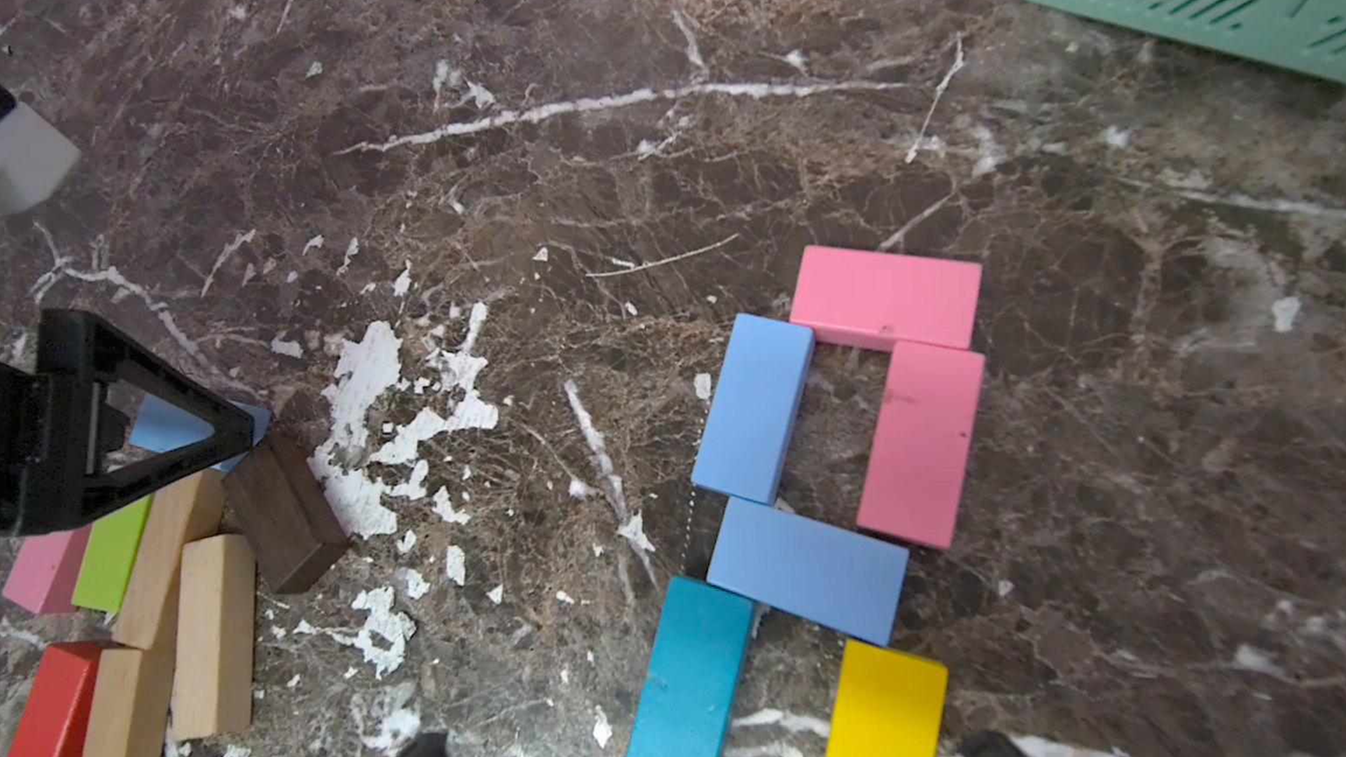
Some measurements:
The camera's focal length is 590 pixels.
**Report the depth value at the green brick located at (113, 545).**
About 26.6 cm

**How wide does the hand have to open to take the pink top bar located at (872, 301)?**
About 3.1 cm

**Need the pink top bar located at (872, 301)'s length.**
About 6.0 cm

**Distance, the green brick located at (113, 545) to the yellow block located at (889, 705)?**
About 33.7 cm

